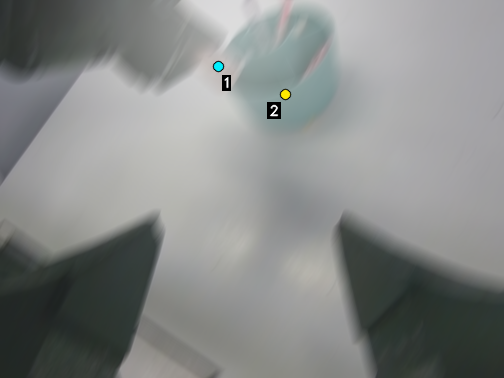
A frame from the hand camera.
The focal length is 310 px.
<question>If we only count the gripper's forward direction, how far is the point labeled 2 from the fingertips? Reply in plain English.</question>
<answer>In the pointing direction, the distance still to close between the jaws and the point labeled 2 is 23.5 centimeters.</answer>
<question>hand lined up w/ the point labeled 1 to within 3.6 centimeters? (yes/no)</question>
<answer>no</answer>
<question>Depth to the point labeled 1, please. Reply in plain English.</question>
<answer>The camera is separated from the point labeled 1 by 32.0 centimeters.</answer>
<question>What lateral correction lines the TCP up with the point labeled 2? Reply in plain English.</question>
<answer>The lateral move that lines the hand up with the point labeled 2 is 3.5 centimeters right.</answer>
